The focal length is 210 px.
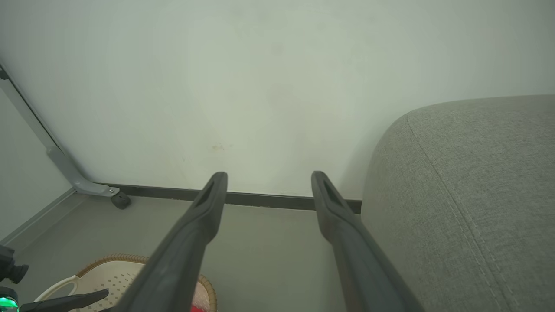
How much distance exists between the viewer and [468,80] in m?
0.342

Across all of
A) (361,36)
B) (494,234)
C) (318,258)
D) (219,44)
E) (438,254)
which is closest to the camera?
(494,234)

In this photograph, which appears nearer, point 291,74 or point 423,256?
point 423,256

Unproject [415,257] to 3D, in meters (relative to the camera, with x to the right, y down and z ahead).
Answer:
(0.119, 0.074, 0.180)

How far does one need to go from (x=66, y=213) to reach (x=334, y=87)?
1.021 meters

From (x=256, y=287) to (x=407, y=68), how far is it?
51.8 cm

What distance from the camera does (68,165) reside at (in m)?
0.736

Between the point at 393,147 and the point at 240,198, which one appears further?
the point at 240,198

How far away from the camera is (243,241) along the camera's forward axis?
56.7cm

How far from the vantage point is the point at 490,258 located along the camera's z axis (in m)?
0.126

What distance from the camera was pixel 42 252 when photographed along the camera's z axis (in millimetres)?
629

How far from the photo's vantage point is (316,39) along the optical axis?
14.43 inches

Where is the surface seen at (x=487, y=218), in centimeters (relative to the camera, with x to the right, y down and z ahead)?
(14.8, 3.3, 14.4)

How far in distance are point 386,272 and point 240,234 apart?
1.836ft

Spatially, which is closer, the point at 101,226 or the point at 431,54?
the point at 431,54

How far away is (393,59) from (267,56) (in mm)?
223

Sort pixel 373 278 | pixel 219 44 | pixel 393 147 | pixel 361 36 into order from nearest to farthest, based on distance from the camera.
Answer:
1. pixel 373 278
2. pixel 393 147
3. pixel 361 36
4. pixel 219 44

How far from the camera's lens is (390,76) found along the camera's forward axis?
1.219ft

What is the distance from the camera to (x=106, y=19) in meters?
0.431

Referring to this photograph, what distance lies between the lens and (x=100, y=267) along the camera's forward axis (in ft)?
1.297

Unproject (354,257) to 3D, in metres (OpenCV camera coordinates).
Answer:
(0.025, 0.028, 0.069)

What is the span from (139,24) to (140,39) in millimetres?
30

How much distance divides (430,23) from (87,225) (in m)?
1.047
